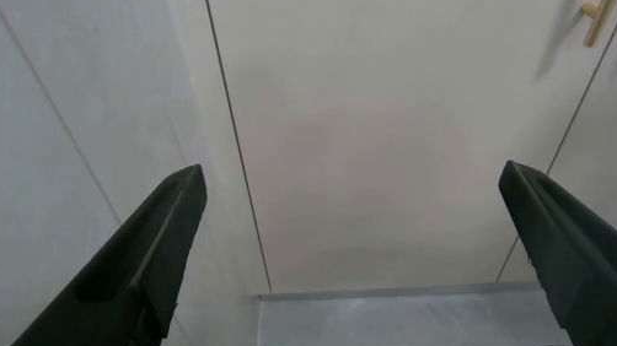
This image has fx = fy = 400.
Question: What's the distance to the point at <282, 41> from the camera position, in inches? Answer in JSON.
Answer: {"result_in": 15.8}

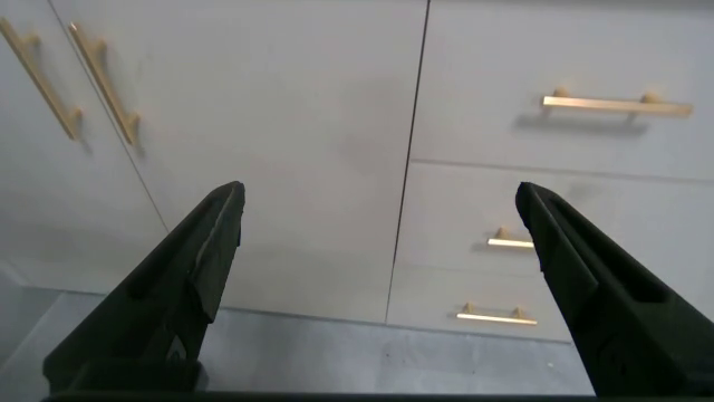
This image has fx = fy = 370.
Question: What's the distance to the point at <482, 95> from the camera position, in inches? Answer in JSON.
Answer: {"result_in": 15.8}

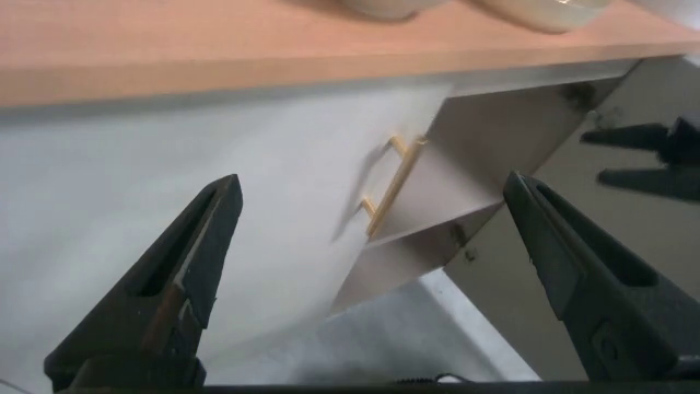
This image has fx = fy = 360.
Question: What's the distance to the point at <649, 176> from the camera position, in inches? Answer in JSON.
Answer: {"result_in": 11.5}

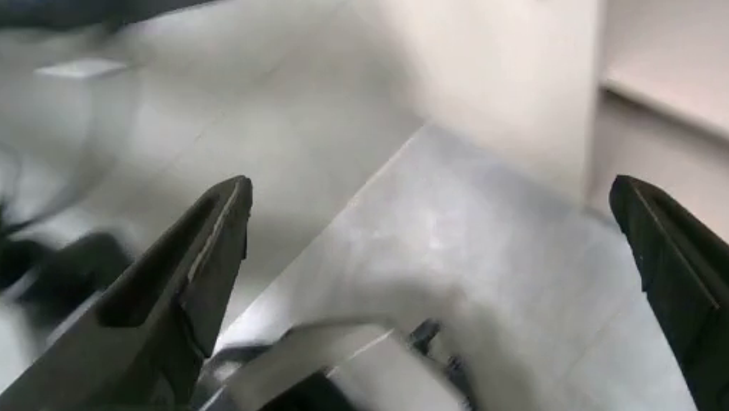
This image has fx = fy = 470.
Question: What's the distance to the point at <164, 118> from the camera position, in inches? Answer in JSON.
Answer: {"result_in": 27.8}

